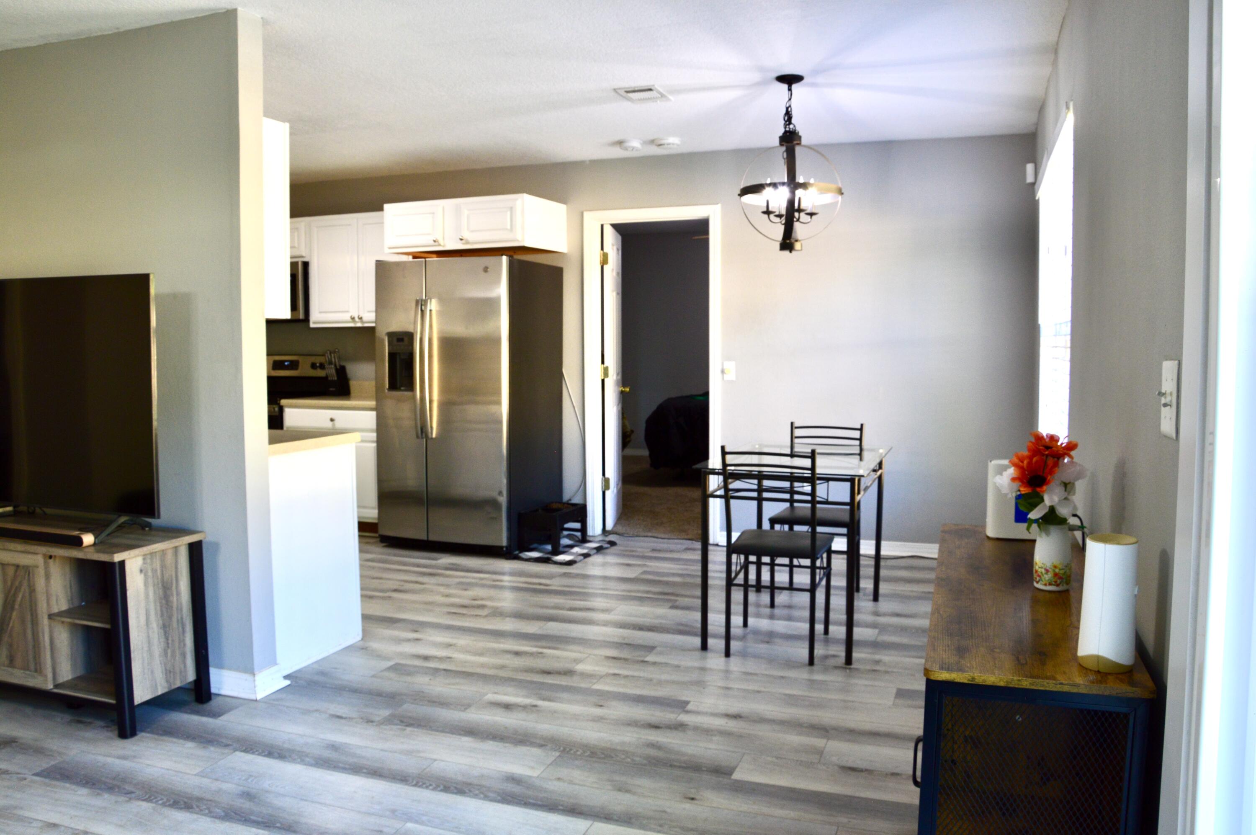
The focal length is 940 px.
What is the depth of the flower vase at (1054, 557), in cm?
195.6
